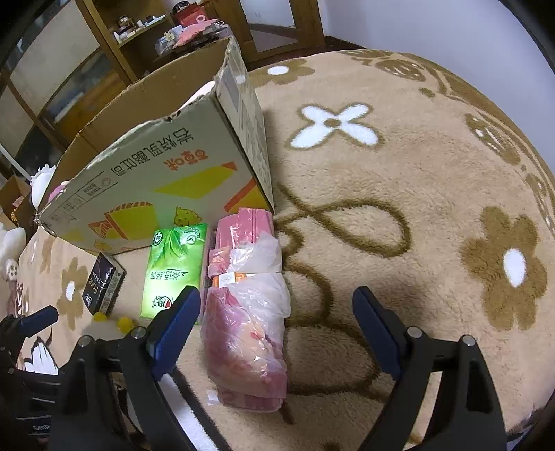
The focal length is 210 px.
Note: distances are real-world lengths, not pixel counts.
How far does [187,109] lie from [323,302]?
131 millimetres

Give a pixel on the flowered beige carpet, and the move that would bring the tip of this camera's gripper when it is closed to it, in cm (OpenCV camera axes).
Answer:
(416, 208), offset (10.3, -5.3, 0.6)

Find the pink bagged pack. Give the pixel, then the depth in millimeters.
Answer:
(246, 323), 113 millimeters

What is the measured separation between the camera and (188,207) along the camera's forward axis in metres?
0.14

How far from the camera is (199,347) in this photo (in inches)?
5.40

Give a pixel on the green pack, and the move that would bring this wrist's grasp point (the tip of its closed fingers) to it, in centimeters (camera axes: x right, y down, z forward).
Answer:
[173, 269], offset (-7.2, -1.0, 0.6)

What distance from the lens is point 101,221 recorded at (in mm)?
135

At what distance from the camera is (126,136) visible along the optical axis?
0.08 meters

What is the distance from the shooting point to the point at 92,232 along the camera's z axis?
148 millimetres

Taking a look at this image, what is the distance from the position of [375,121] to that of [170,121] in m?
0.18

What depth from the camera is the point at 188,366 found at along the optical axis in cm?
13.2

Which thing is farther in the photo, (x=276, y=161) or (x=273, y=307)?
(x=276, y=161)

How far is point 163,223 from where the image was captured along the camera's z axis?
153mm

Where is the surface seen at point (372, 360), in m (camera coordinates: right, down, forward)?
(0.060, 0.082, 0.107)

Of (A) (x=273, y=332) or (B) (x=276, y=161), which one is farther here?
(B) (x=276, y=161)

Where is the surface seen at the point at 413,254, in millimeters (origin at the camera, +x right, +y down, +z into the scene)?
(93, 16, 124)

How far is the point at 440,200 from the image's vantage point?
0.434 ft

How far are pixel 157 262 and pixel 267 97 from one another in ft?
0.78

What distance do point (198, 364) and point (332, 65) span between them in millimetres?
412

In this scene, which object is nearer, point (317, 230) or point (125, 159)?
point (125, 159)
